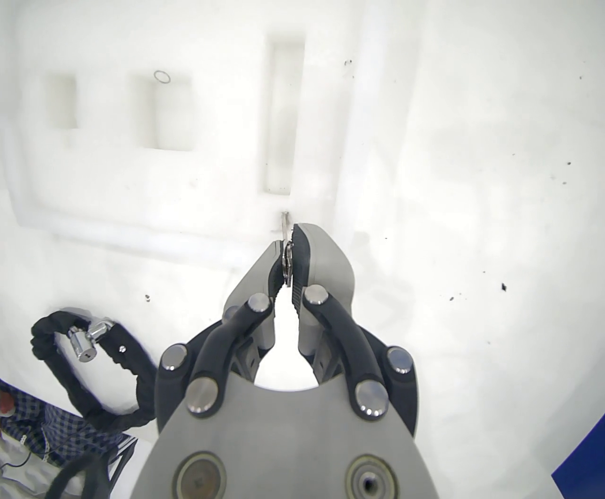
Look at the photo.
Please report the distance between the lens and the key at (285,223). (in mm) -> 164 millimetres
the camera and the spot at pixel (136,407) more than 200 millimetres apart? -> Yes
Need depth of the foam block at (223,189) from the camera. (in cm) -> 16.5 centimetres
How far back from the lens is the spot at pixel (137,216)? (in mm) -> 178 millimetres
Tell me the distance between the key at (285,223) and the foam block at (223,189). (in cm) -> 5.2 centimetres
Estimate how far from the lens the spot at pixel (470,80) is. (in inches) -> 5.6 inches
